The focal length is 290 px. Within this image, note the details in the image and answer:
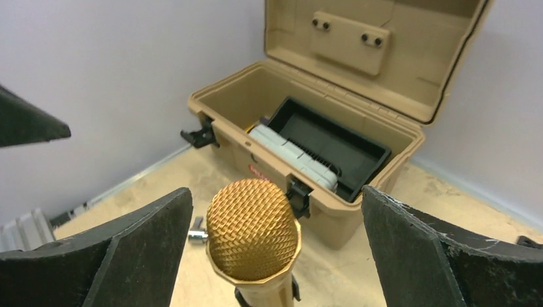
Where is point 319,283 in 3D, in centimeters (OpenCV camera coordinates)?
(8.6, 23.1, 49.6)

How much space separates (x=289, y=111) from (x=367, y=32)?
255mm

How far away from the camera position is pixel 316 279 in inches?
19.81

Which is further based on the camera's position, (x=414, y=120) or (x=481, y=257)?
(x=414, y=120)

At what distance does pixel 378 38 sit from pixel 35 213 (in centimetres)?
81.0

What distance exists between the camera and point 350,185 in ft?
1.86

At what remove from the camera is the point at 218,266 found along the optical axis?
0.439 ft

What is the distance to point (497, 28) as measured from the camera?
0.45 meters

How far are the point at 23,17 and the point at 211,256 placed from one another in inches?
22.92

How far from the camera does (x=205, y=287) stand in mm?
505

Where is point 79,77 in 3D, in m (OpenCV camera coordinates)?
(-0.384, -0.152, 0.574)

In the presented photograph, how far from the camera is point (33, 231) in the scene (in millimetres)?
606

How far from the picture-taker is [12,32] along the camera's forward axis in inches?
18.87

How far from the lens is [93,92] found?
0.61m

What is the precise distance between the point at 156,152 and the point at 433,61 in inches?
26.79

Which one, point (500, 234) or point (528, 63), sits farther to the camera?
point (500, 234)

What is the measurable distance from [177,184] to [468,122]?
0.65 meters

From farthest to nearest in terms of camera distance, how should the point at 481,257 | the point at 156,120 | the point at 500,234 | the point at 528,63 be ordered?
the point at 156,120 > the point at 500,234 > the point at 528,63 > the point at 481,257

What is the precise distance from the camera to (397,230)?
3.93 inches

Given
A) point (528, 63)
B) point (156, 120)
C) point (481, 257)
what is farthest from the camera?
point (156, 120)

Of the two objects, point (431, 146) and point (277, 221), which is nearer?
point (277, 221)

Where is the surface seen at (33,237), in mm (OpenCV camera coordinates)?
(-498, 175, 596)

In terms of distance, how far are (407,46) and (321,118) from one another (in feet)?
0.74
